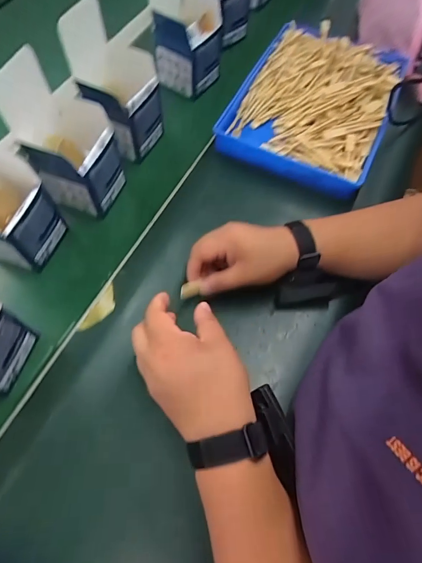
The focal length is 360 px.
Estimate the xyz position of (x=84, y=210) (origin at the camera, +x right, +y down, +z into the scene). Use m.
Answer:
(-0.181, -0.101, 0.510)

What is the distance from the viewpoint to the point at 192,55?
1.802 feet

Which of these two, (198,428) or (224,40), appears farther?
(224,40)

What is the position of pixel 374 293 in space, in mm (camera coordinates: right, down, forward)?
(166, 13, 363)

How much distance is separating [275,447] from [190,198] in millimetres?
361

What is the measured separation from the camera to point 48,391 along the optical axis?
0.42m

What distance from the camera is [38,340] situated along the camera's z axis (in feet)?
1.40

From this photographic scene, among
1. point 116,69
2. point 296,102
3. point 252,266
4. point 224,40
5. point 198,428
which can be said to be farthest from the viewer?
point 224,40

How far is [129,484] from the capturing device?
0.42 m

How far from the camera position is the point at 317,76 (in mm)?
597

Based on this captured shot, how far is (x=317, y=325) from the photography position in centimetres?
44.9

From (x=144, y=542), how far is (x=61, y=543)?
0.280 feet

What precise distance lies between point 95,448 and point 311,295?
320 mm

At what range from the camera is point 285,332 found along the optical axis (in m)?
0.44

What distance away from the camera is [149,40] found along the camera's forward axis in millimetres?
563

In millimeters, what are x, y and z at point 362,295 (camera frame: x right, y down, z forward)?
(192, 18, 451)

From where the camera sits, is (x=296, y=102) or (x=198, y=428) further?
(x=296, y=102)

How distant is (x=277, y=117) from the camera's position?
58.1 cm

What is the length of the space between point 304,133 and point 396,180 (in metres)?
0.23

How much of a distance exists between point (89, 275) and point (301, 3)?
882 millimetres

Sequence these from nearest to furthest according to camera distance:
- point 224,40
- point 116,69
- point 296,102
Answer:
point 116,69 < point 296,102 < point 224,40

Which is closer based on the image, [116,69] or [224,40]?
[116,69]

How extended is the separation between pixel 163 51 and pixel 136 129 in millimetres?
173
